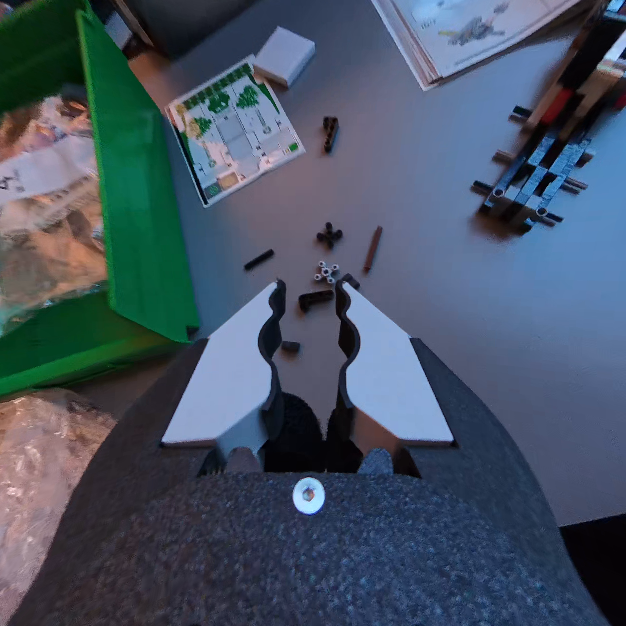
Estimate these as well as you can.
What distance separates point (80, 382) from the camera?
24.1 centimetres

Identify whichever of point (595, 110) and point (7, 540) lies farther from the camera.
point (7, 540)

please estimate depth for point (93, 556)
4.4 centimetres

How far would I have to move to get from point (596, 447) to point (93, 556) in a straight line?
27.2 centimetres

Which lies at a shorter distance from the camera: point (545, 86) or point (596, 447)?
point (596, 447)

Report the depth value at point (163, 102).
30.7 centimetres

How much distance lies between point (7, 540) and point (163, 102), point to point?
45.8 centimetres

